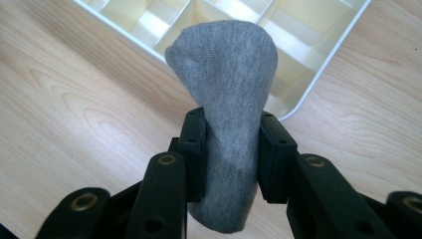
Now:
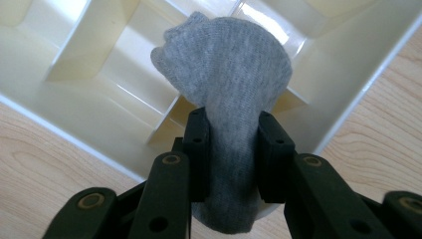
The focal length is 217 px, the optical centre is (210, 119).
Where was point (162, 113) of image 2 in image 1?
hidden
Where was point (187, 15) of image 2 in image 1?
hidden
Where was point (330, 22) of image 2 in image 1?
[323, 34]
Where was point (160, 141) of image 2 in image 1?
hidden
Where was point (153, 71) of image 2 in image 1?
hidden
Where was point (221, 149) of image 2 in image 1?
moved
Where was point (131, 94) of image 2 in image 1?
hidden
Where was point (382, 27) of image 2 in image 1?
[348, 19]
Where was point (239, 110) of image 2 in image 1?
moved
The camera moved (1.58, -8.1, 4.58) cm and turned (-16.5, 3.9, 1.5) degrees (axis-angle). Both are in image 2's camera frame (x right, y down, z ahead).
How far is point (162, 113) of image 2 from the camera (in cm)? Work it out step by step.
Same point in image 1: hidden, so can't triangulate
Depth ≈ 15.6 cm
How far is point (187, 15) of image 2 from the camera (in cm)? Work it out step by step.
Same point in image 1: hidden, so can't triangulate
Depth ≈ 14.1 cm
